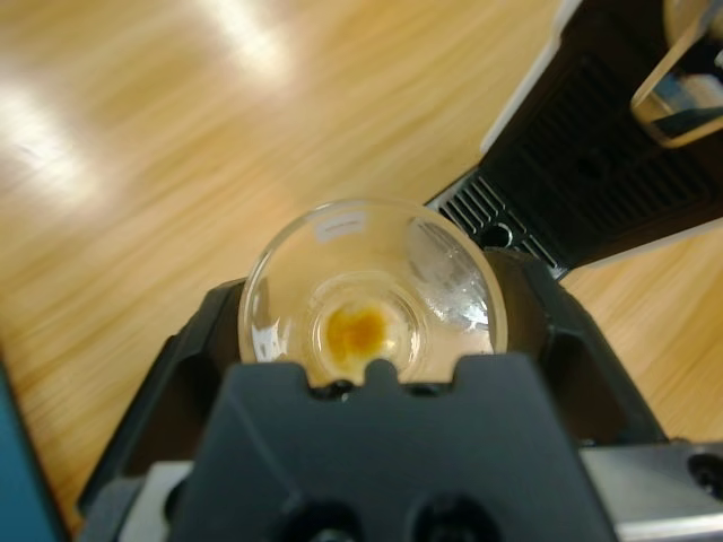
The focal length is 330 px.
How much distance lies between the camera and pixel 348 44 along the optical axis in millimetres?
243

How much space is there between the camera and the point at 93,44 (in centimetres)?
22.7

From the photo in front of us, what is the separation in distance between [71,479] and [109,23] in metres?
0.30

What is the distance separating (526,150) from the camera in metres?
0.17

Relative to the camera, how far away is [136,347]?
19.3 centimetres

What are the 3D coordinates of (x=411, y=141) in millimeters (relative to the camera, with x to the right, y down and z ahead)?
(30, -105, 232)

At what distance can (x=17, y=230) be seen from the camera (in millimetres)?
200

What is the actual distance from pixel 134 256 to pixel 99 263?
0.067ft

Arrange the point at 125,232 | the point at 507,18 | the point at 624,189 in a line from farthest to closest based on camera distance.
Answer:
the point at 507,18
the point at 125,232
the point at 624,189

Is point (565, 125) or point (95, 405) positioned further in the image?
point (95, 405)

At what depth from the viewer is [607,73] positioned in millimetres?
115

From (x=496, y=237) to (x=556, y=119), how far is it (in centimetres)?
6.9

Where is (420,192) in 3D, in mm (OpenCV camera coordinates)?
(35, -68, 226)

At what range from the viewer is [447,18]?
0.835ft

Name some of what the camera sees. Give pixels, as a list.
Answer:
- small clear glass (373,298)

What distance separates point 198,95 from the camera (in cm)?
22.6

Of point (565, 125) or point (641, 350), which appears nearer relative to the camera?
point (565, 125)

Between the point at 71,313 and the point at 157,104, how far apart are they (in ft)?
0.47
